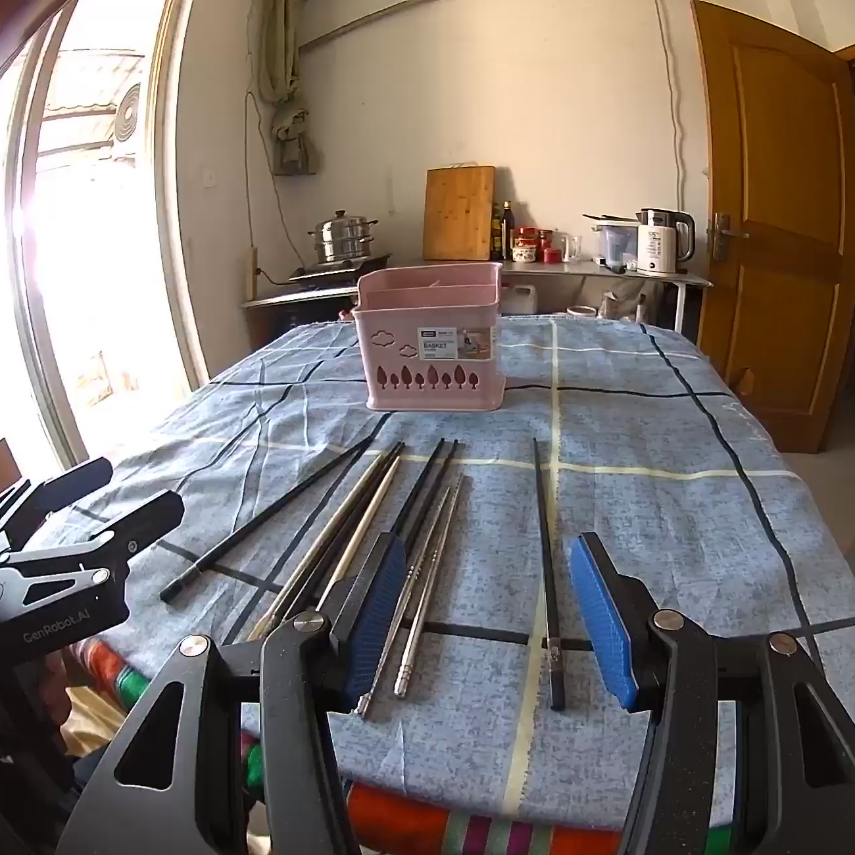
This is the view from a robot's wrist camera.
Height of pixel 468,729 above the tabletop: 0.0 cm.
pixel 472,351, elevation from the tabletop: 5.8 cm.
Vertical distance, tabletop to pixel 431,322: 8.9 cm.
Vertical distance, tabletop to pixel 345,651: 11.4 cm.
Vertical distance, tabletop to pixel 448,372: 3.6 cm.
